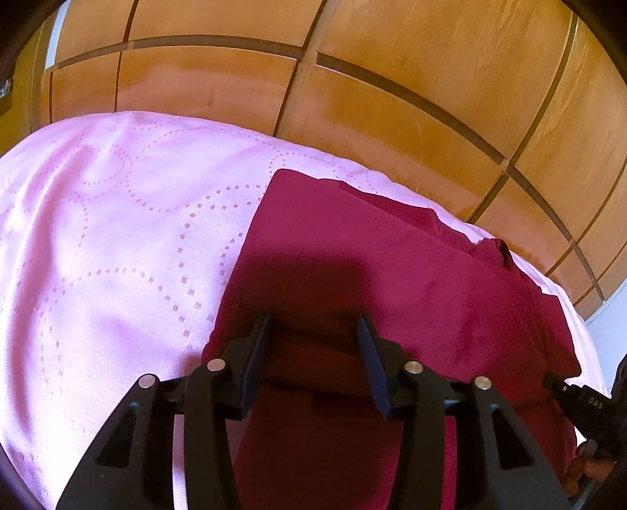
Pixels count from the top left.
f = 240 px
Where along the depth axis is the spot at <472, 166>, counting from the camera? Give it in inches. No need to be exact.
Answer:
13
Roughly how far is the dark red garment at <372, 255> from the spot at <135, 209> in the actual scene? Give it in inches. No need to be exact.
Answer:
7
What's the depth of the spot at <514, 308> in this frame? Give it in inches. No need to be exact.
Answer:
7
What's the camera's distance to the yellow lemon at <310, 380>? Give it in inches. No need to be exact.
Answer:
Not found
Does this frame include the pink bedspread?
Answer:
Yes
